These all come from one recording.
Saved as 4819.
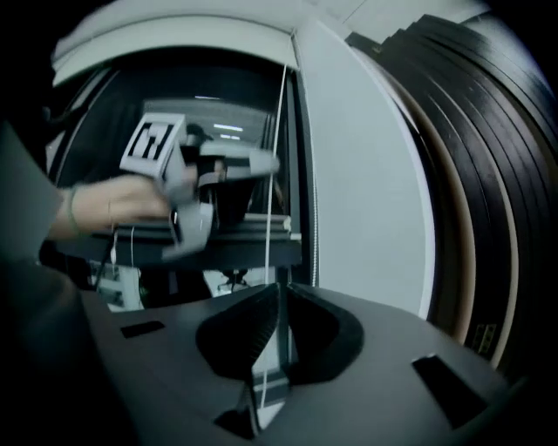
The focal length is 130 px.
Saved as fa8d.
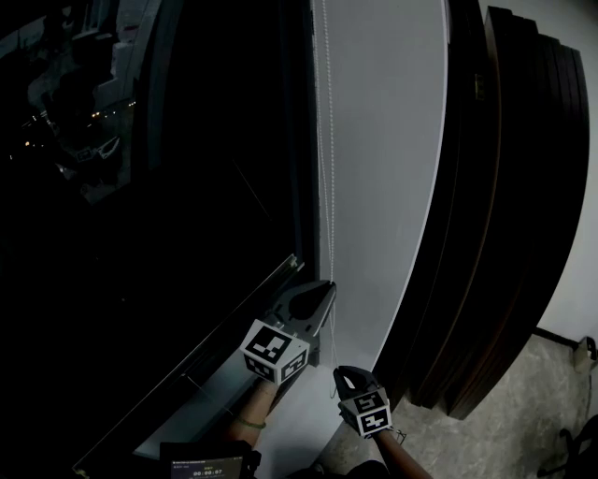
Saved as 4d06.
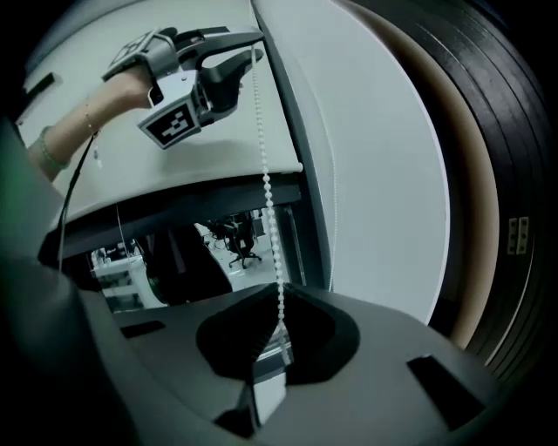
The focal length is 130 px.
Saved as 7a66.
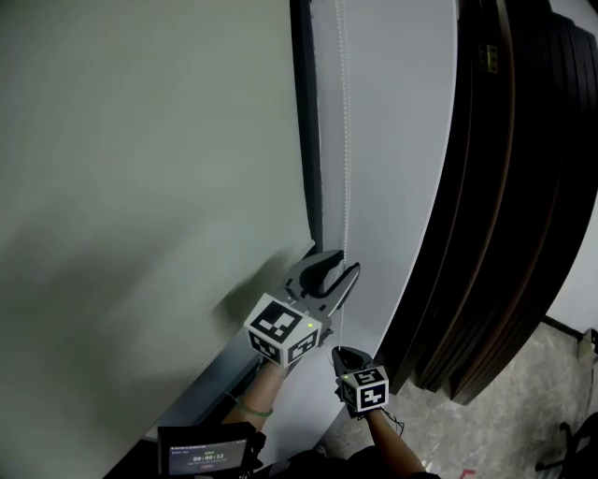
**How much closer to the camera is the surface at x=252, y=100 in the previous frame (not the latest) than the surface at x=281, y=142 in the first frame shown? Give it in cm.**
13.9cm.

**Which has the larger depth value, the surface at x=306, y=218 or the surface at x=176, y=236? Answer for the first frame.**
The surface at x=306, y=218.

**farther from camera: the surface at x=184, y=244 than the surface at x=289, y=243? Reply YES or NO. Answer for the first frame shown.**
NO.

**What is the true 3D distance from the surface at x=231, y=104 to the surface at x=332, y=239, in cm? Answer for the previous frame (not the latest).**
33.5cm.

